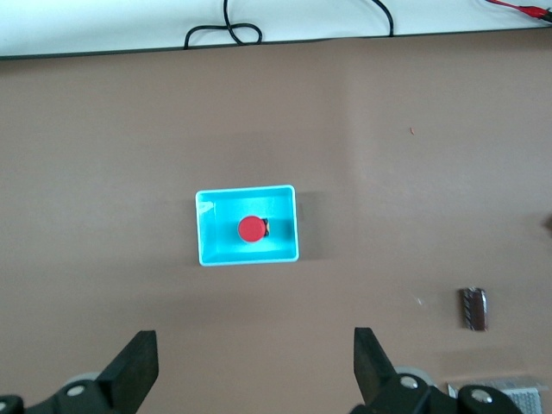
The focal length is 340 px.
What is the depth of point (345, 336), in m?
0.54
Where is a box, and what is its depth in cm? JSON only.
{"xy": [248, 256], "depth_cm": 51.3}
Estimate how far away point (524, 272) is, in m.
0.52
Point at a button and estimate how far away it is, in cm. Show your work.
Position in the image: (252, 228)
Endpoints: (238, 228), (268, 228)
Apparent size = 268 − 238 = 30 px
True size ≈ 4.3 cm
Distance from the camera = focal length × true size ÷ apparent size = 340 × 4.3 ÷ 30 = 48.7 cm
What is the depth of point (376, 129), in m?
0.54
